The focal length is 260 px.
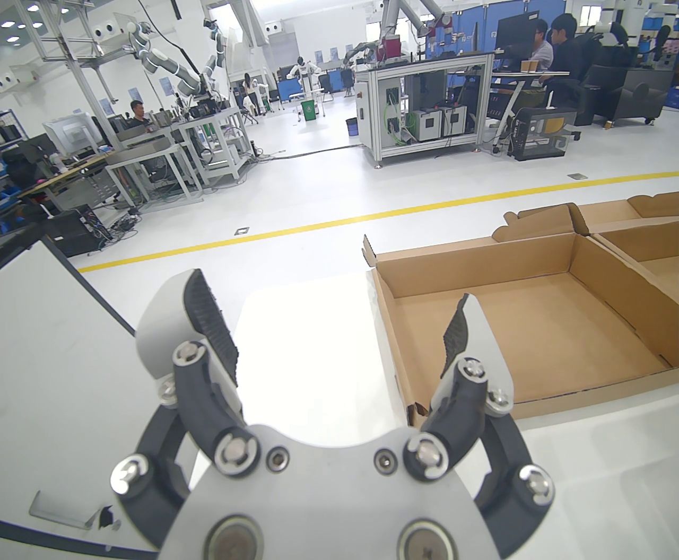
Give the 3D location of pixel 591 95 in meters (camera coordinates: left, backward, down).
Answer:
(-3.075, -2.624, -2.222)

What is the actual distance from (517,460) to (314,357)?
311mm

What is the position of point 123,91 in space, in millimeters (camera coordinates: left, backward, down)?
(3075, -3465, -2847)

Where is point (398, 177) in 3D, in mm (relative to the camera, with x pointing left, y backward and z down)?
(-693, -2567, -1078)

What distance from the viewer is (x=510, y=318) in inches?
13.57

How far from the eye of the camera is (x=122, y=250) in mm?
2478

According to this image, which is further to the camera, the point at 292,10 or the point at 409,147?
the point at 292,10

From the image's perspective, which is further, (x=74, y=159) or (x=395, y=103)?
(x=74, y=159)

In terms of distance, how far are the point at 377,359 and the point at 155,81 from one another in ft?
18.41

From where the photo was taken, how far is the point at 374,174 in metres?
2.74

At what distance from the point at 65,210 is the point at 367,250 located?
343.3cm

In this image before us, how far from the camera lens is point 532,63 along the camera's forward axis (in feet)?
6.91

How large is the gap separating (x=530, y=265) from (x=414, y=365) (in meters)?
0.27

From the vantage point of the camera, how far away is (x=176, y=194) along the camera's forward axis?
3.50m

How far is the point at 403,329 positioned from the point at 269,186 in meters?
3.11

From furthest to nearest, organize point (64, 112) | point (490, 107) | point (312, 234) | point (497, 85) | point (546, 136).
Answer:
point (64, 112) → point (490, 107) → point (497, 85) → point (546, 136) → point (312, 234)

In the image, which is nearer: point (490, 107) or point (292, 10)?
point (490, 107)

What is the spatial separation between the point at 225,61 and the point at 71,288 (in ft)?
15.48

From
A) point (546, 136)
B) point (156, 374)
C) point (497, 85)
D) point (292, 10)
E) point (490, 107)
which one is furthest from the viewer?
point (292, 10)

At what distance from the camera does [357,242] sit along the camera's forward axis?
184.2cm

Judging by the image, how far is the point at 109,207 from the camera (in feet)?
11.46

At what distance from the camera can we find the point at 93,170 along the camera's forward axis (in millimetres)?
2910

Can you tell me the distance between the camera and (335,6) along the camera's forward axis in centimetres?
445.6
